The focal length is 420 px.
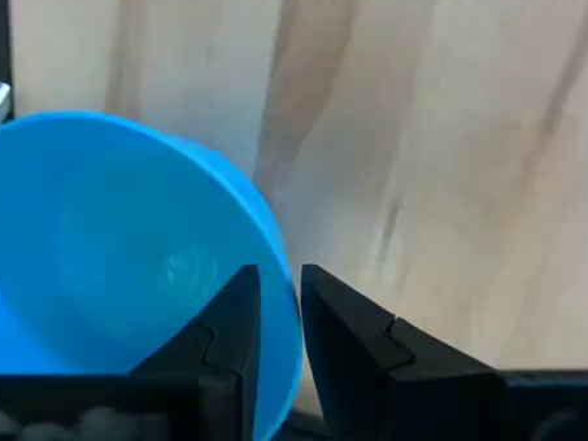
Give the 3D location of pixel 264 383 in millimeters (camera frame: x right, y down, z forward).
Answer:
(-9, 46, 120)

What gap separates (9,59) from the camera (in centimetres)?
14.5

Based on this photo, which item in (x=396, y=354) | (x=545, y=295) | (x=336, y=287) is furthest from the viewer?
(x=545, y=295)

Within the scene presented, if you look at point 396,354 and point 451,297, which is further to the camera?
point 451,297

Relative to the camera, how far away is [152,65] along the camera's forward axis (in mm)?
138

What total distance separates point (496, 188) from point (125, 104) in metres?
0.125

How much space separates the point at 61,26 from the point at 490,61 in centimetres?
13.8

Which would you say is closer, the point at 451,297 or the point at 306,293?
the point at 306,293

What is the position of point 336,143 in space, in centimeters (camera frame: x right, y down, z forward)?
(1.3, -2.5, 13.7)

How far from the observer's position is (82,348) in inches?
5.59

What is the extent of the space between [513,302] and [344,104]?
3.32 inches

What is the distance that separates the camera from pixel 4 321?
5.11 inches

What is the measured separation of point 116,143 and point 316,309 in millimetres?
75

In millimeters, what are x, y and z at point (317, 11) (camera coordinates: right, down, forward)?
(7, -62, 125)

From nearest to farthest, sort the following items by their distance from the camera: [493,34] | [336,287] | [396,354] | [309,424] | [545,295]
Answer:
1. [396,354]
2. [336,287]
3. [493,34]
4. [545,295]
5. [309,424]

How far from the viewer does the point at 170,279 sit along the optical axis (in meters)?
0.146

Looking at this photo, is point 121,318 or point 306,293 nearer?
point 306,293

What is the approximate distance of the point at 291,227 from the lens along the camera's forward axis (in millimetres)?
149

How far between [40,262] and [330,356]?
10.8 cm

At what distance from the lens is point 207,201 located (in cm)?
13.1

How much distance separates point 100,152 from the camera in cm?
12.1

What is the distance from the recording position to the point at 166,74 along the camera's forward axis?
138mm

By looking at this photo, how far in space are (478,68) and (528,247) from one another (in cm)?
5.7
